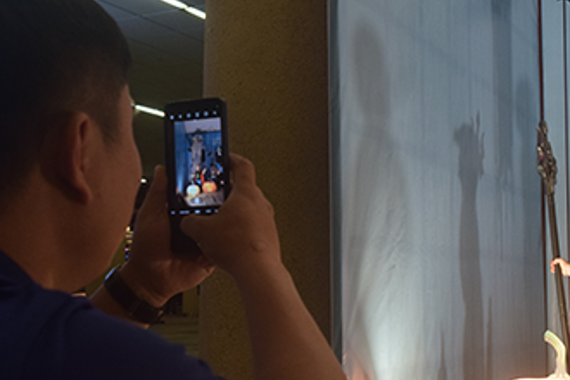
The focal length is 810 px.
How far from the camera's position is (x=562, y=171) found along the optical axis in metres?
3.95

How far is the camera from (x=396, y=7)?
2409mm

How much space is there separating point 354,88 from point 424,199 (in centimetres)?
62

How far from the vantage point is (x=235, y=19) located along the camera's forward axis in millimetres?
2298

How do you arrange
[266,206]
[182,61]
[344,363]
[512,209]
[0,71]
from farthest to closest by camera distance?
[182,61]
[512,209]
[344,363]
[266,206]
[0,71]

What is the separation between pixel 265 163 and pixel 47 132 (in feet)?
5.32

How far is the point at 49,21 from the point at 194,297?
43.9ft

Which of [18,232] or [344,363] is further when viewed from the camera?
[344,363]

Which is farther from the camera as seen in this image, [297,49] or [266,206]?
[297,49]

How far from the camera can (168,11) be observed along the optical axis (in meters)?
8.07

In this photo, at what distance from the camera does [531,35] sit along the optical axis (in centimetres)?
394

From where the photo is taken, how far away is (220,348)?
7.25 feet

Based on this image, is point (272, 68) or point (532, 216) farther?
point (532, 216)

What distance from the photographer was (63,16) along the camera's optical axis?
58cm

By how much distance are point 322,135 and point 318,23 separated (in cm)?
31

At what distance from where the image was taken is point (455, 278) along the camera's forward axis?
2.85 metres

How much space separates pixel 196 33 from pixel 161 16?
2.16 feet

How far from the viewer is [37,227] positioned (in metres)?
0.59

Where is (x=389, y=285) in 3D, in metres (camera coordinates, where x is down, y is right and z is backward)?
(0.27, 0.30, -2.29)

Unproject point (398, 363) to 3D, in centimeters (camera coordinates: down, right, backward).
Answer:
(51, 33, -233)

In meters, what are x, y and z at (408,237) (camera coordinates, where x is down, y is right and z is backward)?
(0.15, 0.38, -2.45)

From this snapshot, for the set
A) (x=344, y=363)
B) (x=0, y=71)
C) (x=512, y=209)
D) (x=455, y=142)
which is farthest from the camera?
(x=512, y=209)

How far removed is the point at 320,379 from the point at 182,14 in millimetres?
7893
